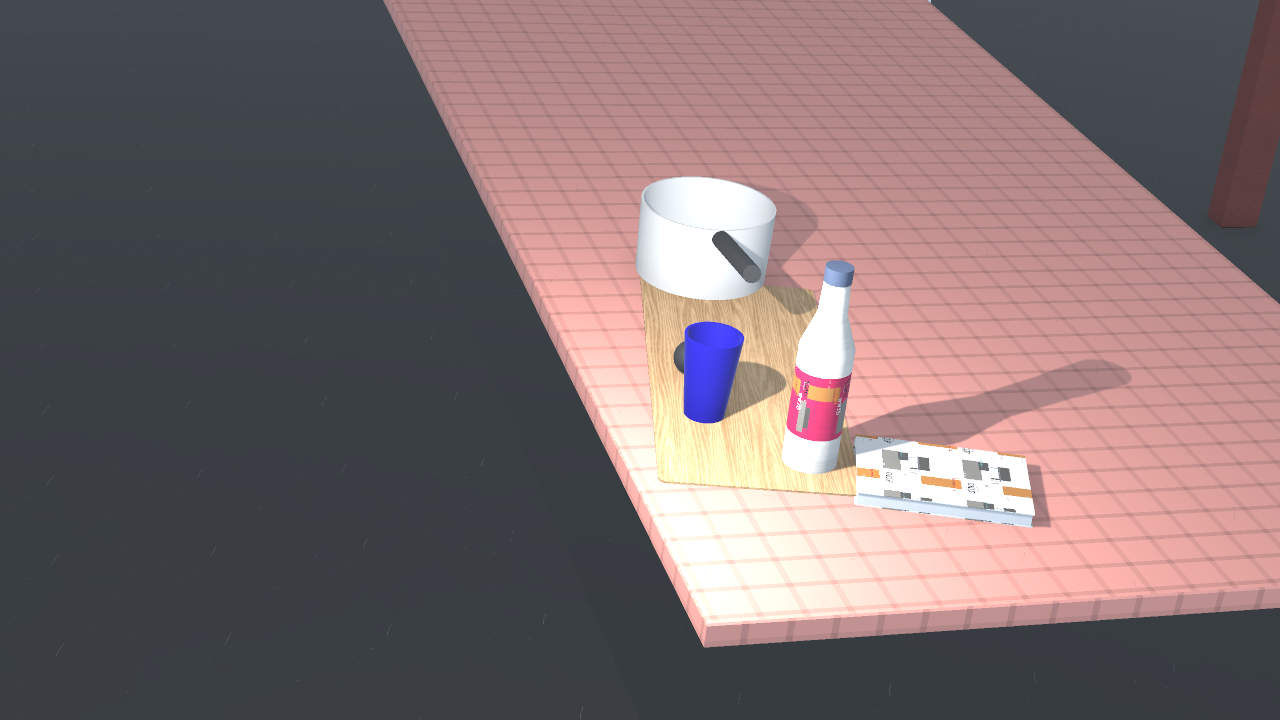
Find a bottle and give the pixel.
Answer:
(822, 378)

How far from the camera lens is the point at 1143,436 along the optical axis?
2.475 meters

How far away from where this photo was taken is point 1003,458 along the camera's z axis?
2.358 metres

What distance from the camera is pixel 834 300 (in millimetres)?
2235

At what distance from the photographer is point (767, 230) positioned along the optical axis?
267.3 cm

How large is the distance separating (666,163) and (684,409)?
0.750 m

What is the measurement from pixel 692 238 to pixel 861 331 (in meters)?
0.236

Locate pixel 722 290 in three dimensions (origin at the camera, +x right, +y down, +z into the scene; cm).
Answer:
(10.2, -8.6, 267.0)

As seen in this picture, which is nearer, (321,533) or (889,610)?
(889,610)

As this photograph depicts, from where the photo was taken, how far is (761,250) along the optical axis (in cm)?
267.9

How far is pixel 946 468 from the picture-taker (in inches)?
91.52

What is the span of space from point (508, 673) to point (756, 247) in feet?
2.394

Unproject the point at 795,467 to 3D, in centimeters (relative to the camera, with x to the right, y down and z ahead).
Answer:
(16.6, 11.5, 231.3)

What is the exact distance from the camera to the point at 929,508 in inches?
89.10

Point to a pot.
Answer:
(703, 250)

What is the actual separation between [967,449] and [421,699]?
921 mm

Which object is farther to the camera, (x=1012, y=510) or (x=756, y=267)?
(x=756, y=267)

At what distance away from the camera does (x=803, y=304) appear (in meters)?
2.690
